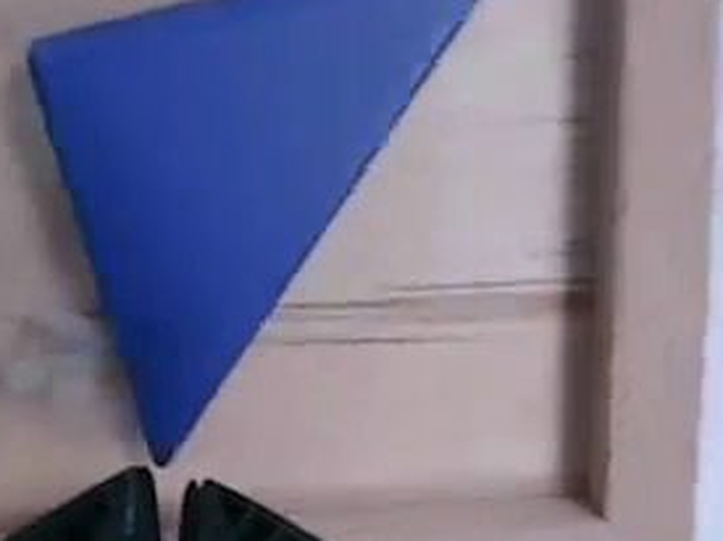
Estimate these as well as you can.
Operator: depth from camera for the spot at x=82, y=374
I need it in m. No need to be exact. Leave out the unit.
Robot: 0.14
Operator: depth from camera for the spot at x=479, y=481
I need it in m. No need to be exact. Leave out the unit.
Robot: 0.15
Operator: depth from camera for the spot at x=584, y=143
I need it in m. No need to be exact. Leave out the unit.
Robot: 0.14
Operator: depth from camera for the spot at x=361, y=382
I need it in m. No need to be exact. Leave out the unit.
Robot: 0.15
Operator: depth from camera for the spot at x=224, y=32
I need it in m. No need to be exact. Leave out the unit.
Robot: 0.13
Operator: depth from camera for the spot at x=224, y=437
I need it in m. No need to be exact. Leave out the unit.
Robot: 0.15
